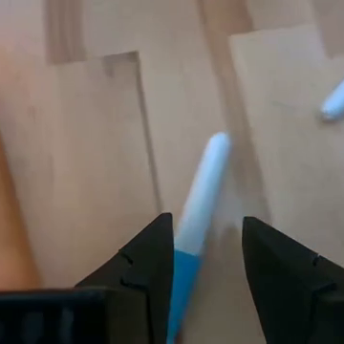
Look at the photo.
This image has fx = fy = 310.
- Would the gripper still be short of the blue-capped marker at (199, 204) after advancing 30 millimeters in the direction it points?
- no
